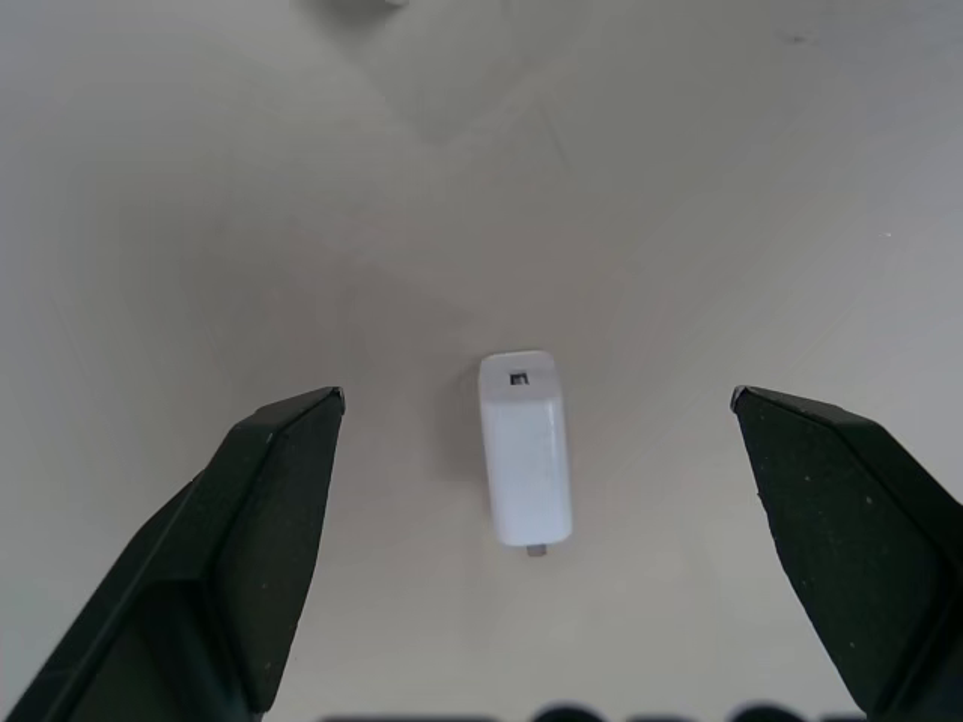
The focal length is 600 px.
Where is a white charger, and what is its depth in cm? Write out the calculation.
Position in the image: (525, 445)
Edge pixels: (484, 457), (566, 448)
Apparent size = √((566 − 484)² + (457 − 448)²) = 82 px
Physical size ≈ 2.2 cm
Distance from the camera = focal length × physical size ÷ apparent size = 600 × 2.2 ÷ 82 = 16.1 cm
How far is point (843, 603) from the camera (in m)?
0.07
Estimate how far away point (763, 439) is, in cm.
9.5
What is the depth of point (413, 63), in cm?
14.6
